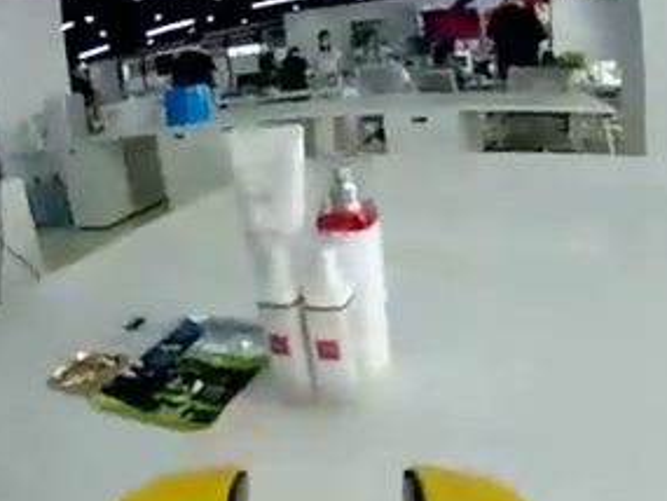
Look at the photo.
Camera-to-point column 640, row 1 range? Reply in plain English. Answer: It's roughly 192.1cm from the lens.
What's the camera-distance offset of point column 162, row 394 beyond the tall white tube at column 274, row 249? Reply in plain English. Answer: Around 5.1cm, I think.
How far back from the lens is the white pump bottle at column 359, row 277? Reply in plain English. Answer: Estimated at 31.4cm.
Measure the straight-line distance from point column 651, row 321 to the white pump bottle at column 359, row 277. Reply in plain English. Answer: Around 27.4cm, point to point.
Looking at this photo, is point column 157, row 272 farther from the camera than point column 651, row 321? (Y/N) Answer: Y
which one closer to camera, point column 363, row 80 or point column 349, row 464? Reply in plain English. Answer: The closer one is point column 349, row 464.
